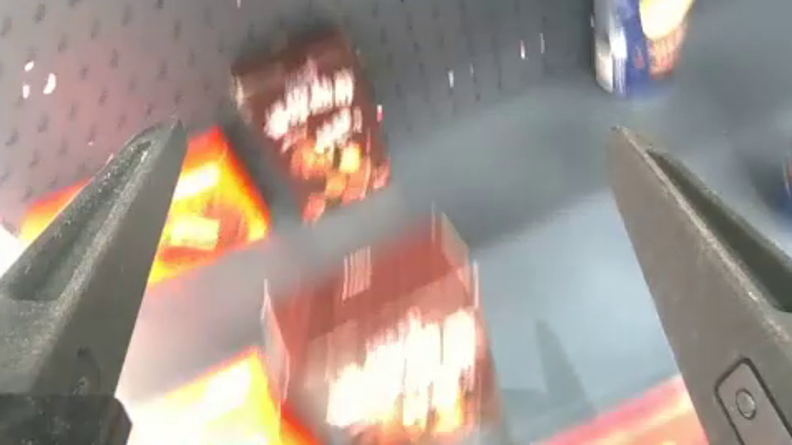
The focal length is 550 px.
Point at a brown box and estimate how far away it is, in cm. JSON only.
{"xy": [301, 90], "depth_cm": 40.0}
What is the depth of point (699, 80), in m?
0.49
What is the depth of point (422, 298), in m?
0.39
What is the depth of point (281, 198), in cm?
48.5
